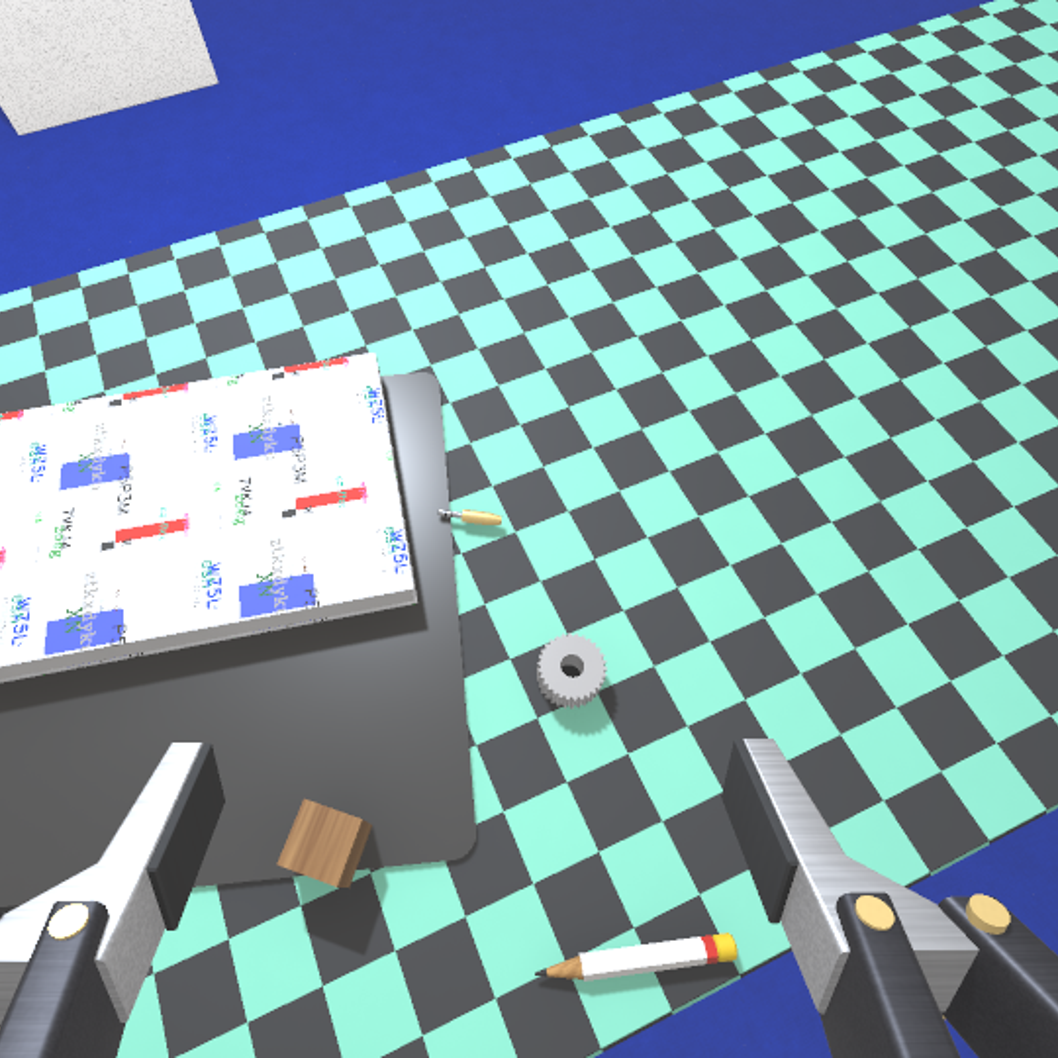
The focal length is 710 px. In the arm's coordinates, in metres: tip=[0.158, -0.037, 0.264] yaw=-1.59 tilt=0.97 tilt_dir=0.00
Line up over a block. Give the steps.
Block: at (326, 845)
Spot straight below the gripper: (490, 848)
Offset right in the image ≈ -0.069 m
Offset up in the image ≈ 0.001 m
Image right, in the arm's axes = (cos(yaw), sin(yaw)) = (cos(-1.59), sin(-1.59)) = (-0.019, -1.000)
Image up, in the arm's axes = (-sin(yaw), cos(yaw)) = (1.000, -0.019)
Move = offset right * image right + offset up * image up = -0.069 * (-0.019, -1.000) + 0.001 * (1.000, -0.019) = (0.002, 0.069) m
Target = tip + move = (0.158, -0.037) + (0.002, 0.069) = (0.160, 0.032) m
Length of the move = sqrt(0.002^2 + 0.069^2) = 0.069 m
Lined up to begin with (within 0.02 m)? 0.069 >= 0.02, so no
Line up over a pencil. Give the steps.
Pencil: at (645, 959)
Spot straight below the gripper: (490, 848)
Offset right in the image ≈ 0.064 m
Offset up in the image ≈ -0.044 m
Image right, in the arm's axes = (cos(yaw), sin(yaw)) = (cos(-1.59), sin(-1.59)) = (-0.019, -1.000)
Image up, in the arm's axes = (-sin(yaw), cos(yaw)) = (1.000, -0.019)
Move = offset right * image right + offset up * image up = 0.064 * (-0.019, -1.000) + (-0.044) * (1.000, -0.019) = (-0.045, -0.063) m
Target = tip + move = (0.158, -0.037) + (-0.045, -0.063) = (0.113, -0.100) m
Length of the move = sqrt((-0.045)^2 + (-0.063)^2) = 0.077 m
Lined up to begin with (within 0.02 m)? 0.077 >= 0.02, so no
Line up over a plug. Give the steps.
Plug: at (473, 516)
Spot straight below the gripper: (490, 848)
Offset right in the image ≈ -0.006 m
Offset up in the image ≈ 0.168 m
Image right, in the arm's axes = (cos(yaw), sin(yaw)) = (cos(-1.59), sin(-1.59)) = (-0.019, -1.000)
Image up, in the arm's axes = (-sin(yaw), cos(yaw)) = (1.000, -0.019)
Move = offset right * image right + offset up * image up = -0.006 * (-0.019, -1.000) + 0.168 * (1.000, -0.019) = (0.168, 0.003) m
Target = tip + move = (0.158, -0.037) + (0.168, 0.003) = (0.326, -0.034) m
Length of the move = sqrt(0.168^2 + 0.003^2) = 0.168 m
Lined up to begin with (within 0.02 m)? 0.168 >= 0.02, so no
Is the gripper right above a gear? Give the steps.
Gear: at (578, 659)
Spot straight below the gripper: (490, 848)
Offset right in the image ≈ 0.045 m
Offset up in the image ≈ 0.084 m
Image right, in the arm's axes = (cos(yaw), sin(yaw)) = (cos(-1.59), sin(-1.59)) = (-0.019, -1.000)
Image up, in the arm's axes = (-sin(yaw), cos(yaw)) = (1.000, -0.019)
Move = offset right * image right + offset up * image up = 0.045 * (-0.019, -1.000) + 0.084 * (1.000, -0.019) = (0.083, -0.047) m
Target = tip + move = (0.158, -0.037) + (0.083, -0.047) = (0.241, -0.084) m
Length of the move = sqrt(0.083^2 + (-0.047)^2) = 0.095 m
Lined up (within 0.02 m)? 0.095 >= 0.02, so no
